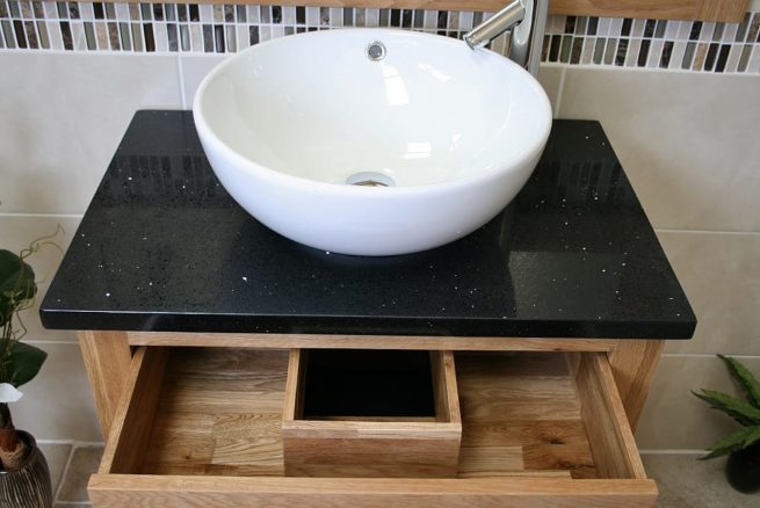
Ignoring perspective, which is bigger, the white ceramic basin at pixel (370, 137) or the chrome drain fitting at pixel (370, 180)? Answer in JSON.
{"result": "white ceramic basin"}
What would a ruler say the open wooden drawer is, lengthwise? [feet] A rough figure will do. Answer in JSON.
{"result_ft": 2}
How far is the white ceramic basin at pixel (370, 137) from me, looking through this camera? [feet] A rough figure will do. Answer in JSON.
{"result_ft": 5}
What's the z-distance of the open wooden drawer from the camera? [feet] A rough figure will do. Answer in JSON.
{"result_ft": 4}
